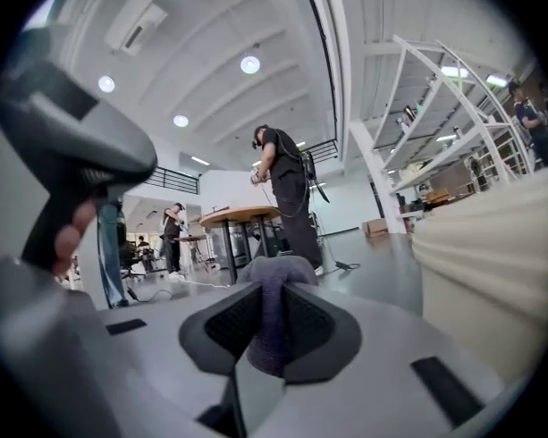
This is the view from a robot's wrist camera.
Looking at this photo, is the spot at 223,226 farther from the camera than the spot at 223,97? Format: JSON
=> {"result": false}
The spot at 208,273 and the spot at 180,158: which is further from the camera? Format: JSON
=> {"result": "spot at 180,158"}
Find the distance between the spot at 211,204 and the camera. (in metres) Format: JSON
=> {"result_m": 4.82}
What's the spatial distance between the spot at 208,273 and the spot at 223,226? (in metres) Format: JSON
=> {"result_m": 1.42}
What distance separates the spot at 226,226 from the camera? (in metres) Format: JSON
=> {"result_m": 1.42}
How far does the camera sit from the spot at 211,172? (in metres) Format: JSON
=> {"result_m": 5.05}
